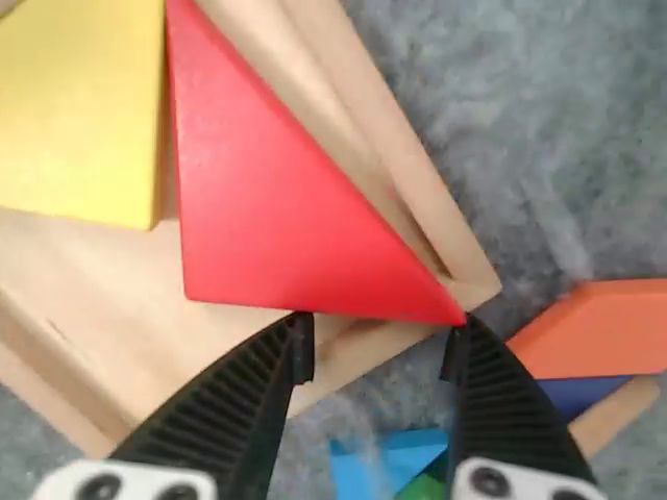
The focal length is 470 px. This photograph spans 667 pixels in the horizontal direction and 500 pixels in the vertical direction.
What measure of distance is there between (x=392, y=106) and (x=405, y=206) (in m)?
0.025

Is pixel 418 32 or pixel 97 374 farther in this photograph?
pixel 97 374

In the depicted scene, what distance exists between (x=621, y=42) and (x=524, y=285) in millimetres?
62

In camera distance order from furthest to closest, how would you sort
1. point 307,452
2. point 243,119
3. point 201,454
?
point 307,452
point 243,119
point 201,454

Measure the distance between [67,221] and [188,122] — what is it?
0.044 m

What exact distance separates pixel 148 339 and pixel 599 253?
12.2 cm

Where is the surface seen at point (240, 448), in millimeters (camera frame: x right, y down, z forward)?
(-15, 35, 80)

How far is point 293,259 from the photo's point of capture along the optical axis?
0.370ft

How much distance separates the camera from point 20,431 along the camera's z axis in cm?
14.2

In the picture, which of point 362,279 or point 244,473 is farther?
point 362,279

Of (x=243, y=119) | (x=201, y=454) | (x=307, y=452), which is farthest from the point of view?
(x=307, y=452)

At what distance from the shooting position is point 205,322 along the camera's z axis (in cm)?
12.8

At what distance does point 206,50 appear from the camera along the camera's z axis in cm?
9.8

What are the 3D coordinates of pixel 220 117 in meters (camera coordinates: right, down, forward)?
(-0.023, -0.027, 0.103)

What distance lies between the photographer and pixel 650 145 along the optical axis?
0.116m

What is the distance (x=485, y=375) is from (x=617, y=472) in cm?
9.2

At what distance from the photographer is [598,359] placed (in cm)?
12.5

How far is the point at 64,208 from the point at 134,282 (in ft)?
0.085

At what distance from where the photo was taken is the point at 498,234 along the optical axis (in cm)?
12.3

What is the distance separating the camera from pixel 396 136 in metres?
0.105

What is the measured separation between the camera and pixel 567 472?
0.076 meters

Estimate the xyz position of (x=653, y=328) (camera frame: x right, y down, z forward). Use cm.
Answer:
(8.4, 2.2, 12.2)

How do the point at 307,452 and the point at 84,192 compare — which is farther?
the point at 307,452
